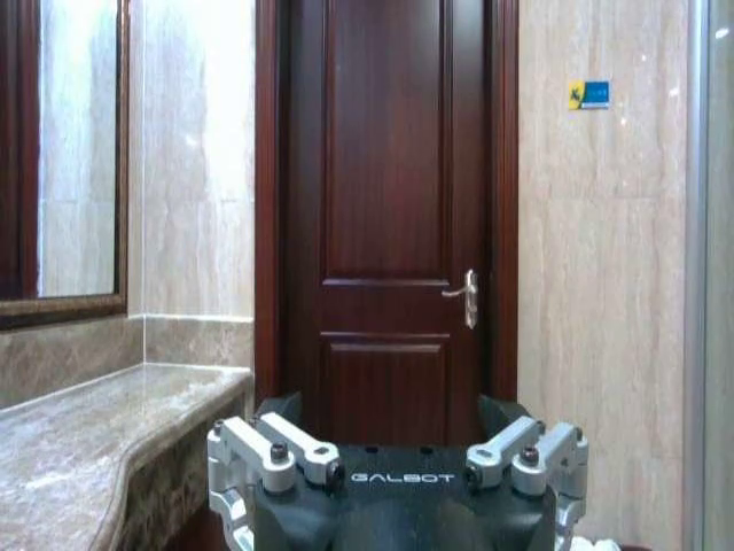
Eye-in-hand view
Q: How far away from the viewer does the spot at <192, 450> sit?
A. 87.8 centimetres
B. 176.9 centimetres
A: A
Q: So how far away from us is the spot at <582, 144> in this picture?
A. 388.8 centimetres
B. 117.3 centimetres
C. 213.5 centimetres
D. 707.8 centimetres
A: B
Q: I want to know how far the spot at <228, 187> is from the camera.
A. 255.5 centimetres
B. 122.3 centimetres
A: B
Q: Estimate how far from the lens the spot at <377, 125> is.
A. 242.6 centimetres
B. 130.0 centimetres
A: B
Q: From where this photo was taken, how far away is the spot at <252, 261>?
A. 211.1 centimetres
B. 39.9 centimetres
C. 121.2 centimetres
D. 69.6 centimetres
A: C
